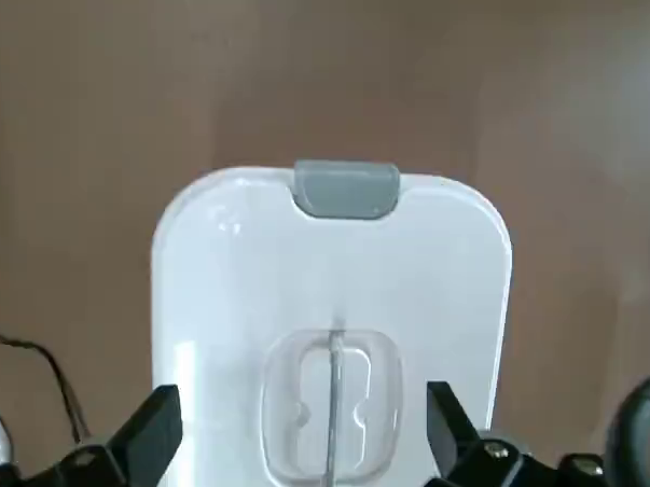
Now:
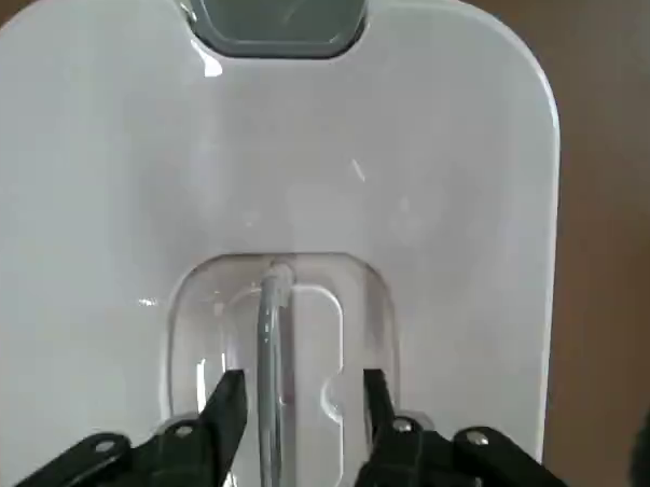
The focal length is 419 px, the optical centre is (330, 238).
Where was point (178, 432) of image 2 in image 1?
on the gripper
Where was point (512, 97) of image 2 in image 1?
[481, 243]
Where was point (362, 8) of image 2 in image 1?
[396, 192]
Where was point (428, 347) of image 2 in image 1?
[420, 385]
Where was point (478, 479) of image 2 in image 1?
on the gripper
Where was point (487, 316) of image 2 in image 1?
[457, 369]
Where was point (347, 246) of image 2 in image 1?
[376, 326]
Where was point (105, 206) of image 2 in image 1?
[236, 299]
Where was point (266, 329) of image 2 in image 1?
[326, 373]
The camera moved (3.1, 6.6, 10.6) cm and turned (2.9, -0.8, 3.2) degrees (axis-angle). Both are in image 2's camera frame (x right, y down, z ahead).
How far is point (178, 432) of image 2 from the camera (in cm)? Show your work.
Same point in image 1: it moves with the camera, so can't triangulate
Depth ≈ 10.5 cm
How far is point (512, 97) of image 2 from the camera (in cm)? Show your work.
Same point in image 1: (481, 243)
Lens distortion: small
With the camera's turn undone = (481, 243) rotated by (-2.9, 0.8, -3.2) degrees = (488, 256)
Disparity in y = 256 - 97 = 159 px
Pixels from centre = 256 - 238 = 18 px
Depth = (focal length * move down - pixels from centre * move ahead) / disparity = (419 * 6.6 - 18 * 10.6) / 159 = (2765.4 - 190.8) / 159 = 2574.6 / 159 = 16.2 cm
